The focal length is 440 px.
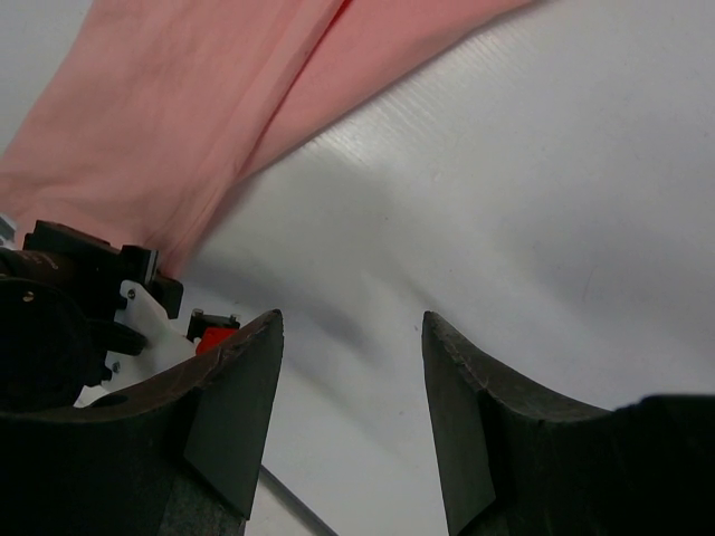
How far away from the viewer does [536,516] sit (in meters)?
0.056

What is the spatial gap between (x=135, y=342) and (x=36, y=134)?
0.811 ft

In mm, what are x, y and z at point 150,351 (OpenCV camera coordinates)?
(-105, 41, 211)

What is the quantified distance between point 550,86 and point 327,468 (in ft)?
1.022

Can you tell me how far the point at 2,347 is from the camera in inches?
5.09

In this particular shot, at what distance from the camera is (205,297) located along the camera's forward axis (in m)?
0.341

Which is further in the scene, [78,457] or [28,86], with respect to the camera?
[28,86]

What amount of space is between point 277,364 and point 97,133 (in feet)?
0.938

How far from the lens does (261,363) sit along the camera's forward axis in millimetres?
119

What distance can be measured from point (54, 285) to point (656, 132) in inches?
11.97

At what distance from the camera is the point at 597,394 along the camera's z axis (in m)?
0.266

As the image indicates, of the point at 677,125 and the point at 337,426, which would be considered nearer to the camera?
the point at 677,125

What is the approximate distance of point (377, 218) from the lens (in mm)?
278

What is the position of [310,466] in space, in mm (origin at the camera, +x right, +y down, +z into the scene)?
(-46, 164, 357)

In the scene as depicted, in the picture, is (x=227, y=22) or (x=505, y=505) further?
(x=227, y=22)

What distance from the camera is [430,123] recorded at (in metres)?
0.252

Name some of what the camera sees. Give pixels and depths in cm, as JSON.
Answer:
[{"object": "salmon-pink t-shirt", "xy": [169, 112], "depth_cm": 30.1}]

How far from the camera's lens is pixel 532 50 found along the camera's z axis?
0.225 metres
